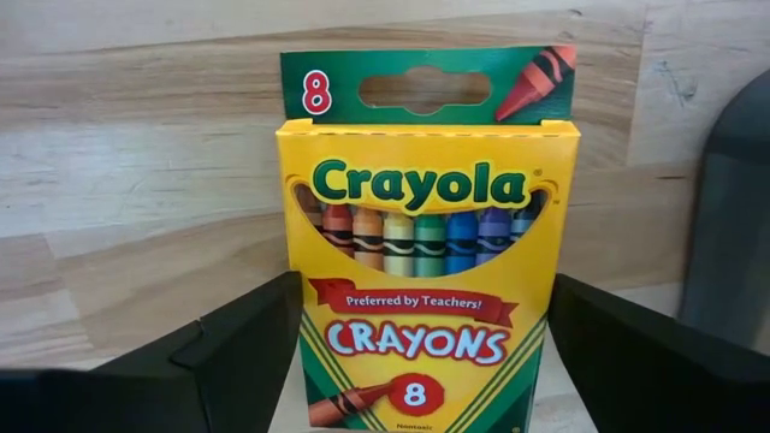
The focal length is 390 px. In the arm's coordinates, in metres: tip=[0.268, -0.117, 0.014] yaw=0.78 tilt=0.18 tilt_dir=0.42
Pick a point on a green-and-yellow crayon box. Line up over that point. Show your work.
Green-and-yellow crayon box: at (421, 265)
Going straight down, the gripper lands at: (424, 287)
Gap right in the image ≈ -0.003 m
Gap up in the image ≈ 0.011 m
Image right, in the arm's axes = (cos(yaw), sin(yaw)) = (cos(0.78), sin(0.78)) = (0.711, 0.703)
Image up, in the arm's axes = (-sin(yaw), cos(yaw)) = (-0.703, 0.711)
Move = gap right × image right + gap up × image up = -0.003 × (0.711, 0.703) + 0.011 × (-0.703, 0.711) = (-0.010, 0.006) m
Target = tip + move = (0.268, -0.117) + (-0.010, 0.006) = (0.258, -0.111) m
Distance to move = √((-0.010)² + 0.006²) = 0.012 m
Lined up before the move (within 0.02 m)? 0.012 < 0.02, so yes
